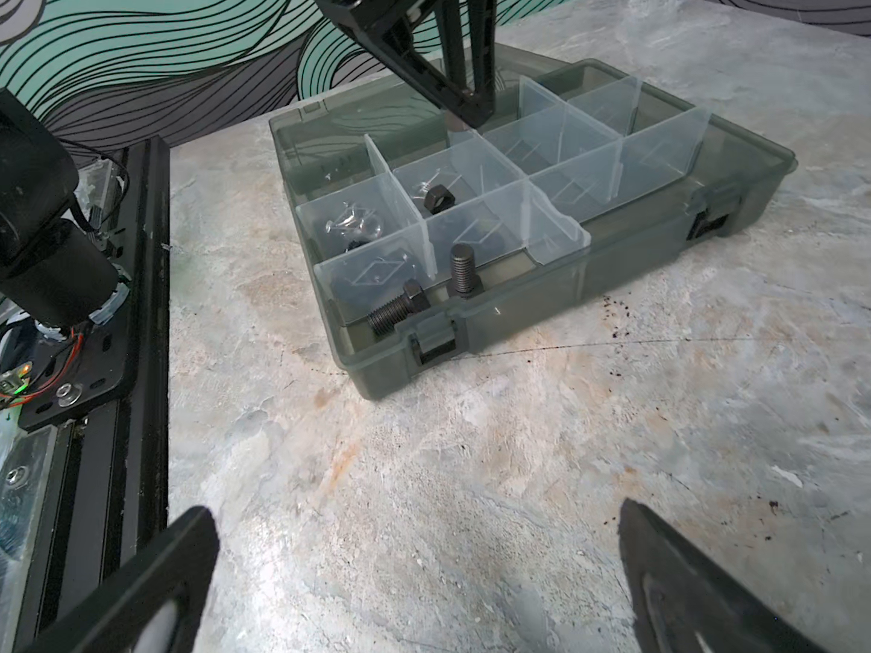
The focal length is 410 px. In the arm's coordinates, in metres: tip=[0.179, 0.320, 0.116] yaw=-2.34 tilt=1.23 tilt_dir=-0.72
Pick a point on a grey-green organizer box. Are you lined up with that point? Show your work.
Grey-green organizer box: at (507, 327)
Going straight down, the gripper lands at: (446, 609)
Error right in the picture ~ 0.047 m
Error up in the picture ~ 0.128 m
Picture right, in the arm's axes = (cos(yaw), sin(yaw)) = (cos(-2.34), sin(-2.34)) = (-0.696, -0.718)
Picture up, in the arm's axes = (-sin(yaw), cos(yaw)) = (0.718, -0.696)
Move = error right * picture right + error up * picture up = 0.047 * (-0.696, -0.718) + 0.128 * (0.718, -0.696) = (0.059, -0.123) m
Goal = tip + move = (0.179, 0.320) + (0.059, -0.123) = (0.238, 0.197) m
Distance to move = sqrt(0.059**2 + (-0.123)**2) = 0.136 m
Lined up (within 0.02 m)? 0.136 >= 0.02, so no
